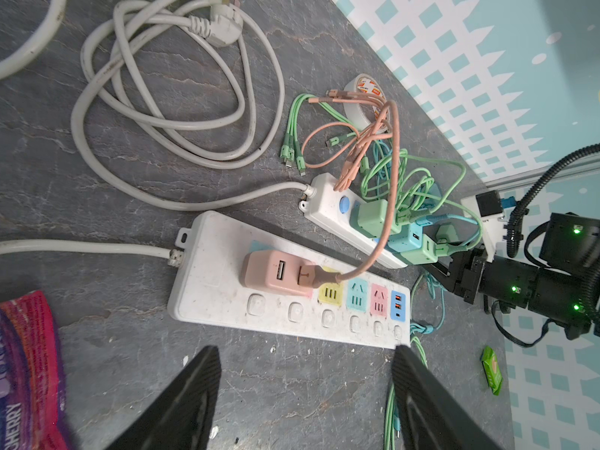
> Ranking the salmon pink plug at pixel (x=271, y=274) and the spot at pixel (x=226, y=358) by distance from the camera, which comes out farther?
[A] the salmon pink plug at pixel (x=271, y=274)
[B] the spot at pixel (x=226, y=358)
[B] the spot at pixel (x=226, y=358)
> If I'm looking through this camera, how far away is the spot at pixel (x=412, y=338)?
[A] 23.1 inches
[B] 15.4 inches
[B] 15.4 inches
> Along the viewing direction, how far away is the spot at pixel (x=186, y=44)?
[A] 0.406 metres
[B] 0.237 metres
[B] 0.237 metres
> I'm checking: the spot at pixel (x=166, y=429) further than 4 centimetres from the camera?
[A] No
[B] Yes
[B] Yes
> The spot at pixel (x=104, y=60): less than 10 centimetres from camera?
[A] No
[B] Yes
[A] No
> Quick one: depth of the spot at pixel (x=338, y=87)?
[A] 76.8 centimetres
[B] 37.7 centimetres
[B] 37.7 centimetres
